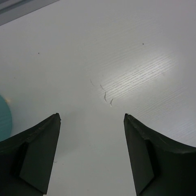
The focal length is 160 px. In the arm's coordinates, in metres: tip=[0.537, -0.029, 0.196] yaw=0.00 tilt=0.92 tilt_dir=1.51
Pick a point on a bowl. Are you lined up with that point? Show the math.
Bowl: pixel (1, 112)
Where the gripper would land if lowered vertically: (88, 111)
Gap right in the picture ≈ -0.140 m
Gap up in the picture ≈ 0.001 m
Picture right, in the arm's axes = (cos(yaw), sin(yaw)) = (cos(0.00), sin(0.00)) = (1.000, 0.000)
Picture up, in the arm's axes = (-sin(yaw), cos(yaw)) = (0.000, 1.000)
Move = gap right · picture right + gap up · picture up = -0.140 · (1.000, 0.000) + 0.001 · (0.000, 1.000) = (-0.140, 0.001) m
Target = tip + move = (0.537, -0.029) + (-0.140, 0.001) = (0.397, -0.028) m
Length of the move = √((-0.140)² + 0.001²) = 0.140 m
Lined up (within 0.02 m)? 0.140 ≥ 0.02, so no
